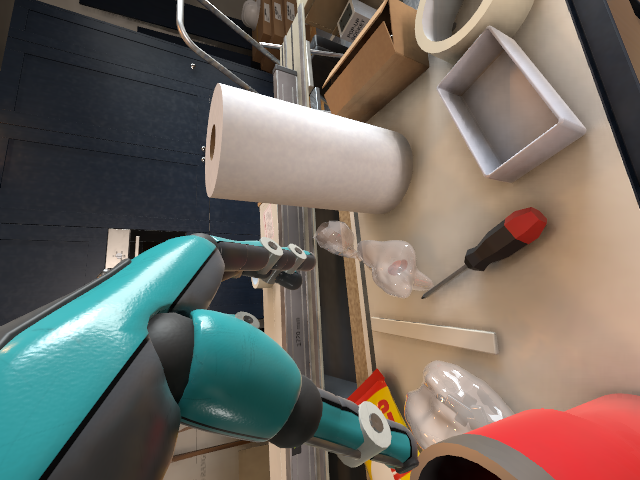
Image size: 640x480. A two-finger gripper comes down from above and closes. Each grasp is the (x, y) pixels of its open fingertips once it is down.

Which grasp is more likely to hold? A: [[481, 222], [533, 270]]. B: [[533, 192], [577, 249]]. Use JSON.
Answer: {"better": "A", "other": "slips"}

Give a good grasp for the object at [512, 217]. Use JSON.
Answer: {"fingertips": [[465, 246], [488, 282]]}

